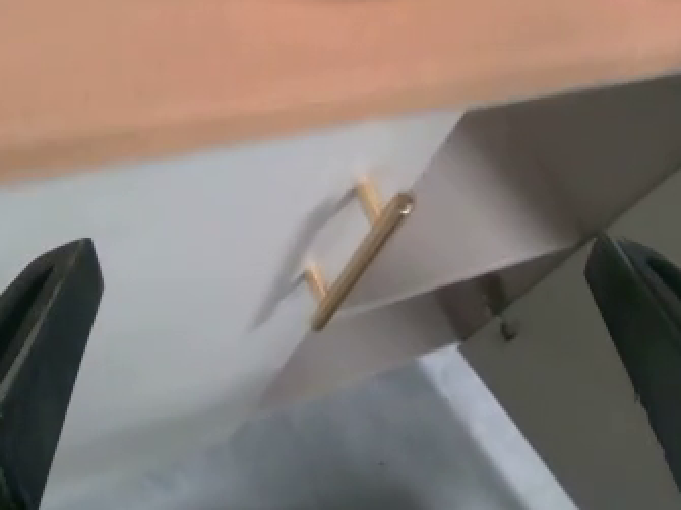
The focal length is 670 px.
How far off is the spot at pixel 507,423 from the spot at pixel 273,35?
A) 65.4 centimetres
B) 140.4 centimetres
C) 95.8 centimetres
C
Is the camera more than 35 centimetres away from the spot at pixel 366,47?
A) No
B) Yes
A
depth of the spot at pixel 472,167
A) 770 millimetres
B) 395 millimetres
A
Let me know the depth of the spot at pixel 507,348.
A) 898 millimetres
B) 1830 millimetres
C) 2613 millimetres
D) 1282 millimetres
A
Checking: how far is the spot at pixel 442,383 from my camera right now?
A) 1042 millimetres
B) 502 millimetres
A
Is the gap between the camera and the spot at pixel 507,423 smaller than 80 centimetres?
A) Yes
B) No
B
